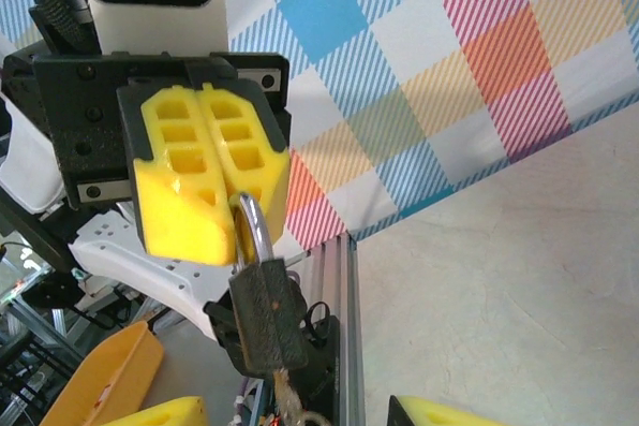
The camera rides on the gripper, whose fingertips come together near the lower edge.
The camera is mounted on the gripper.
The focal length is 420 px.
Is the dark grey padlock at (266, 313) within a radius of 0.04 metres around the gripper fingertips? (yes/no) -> Yes.
